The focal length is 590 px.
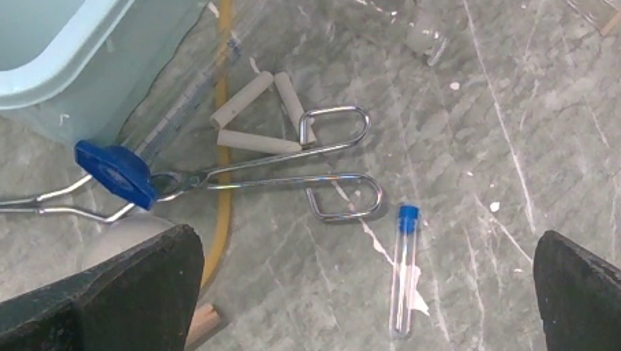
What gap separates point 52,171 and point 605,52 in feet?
1.348

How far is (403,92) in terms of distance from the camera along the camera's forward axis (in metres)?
0.424

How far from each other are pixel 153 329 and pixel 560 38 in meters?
0.419

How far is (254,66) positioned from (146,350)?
1.055 feet

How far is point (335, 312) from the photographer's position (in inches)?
14.69

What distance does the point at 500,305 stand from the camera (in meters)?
0.379

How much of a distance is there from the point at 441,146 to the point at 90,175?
0.760 ft

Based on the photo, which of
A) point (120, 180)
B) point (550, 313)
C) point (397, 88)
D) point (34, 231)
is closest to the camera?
point (550, 313)

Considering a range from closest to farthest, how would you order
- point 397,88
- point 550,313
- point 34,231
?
point 550,313 < point 34,231 < point 397,88

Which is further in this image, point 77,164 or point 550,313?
point 77,164

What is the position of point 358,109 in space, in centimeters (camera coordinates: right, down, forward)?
(3.5, -4.6, 41.5)

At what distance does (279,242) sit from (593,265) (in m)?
0.290

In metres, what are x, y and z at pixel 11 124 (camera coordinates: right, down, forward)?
(-0.188, -0.032, 0.401)

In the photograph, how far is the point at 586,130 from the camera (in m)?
0.422

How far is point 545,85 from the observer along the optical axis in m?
0.432

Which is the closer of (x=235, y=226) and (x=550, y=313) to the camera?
(x=550, y=313)

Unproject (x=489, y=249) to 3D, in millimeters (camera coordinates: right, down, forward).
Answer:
(122, 50, 390)

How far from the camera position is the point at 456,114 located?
0.421 metres

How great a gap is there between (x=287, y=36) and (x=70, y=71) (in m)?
0.199

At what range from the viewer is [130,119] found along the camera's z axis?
15.93 inches

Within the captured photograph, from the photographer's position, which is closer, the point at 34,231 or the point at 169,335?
the point at 169,335

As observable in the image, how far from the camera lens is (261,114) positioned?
1.355ft

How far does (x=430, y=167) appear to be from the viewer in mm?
406
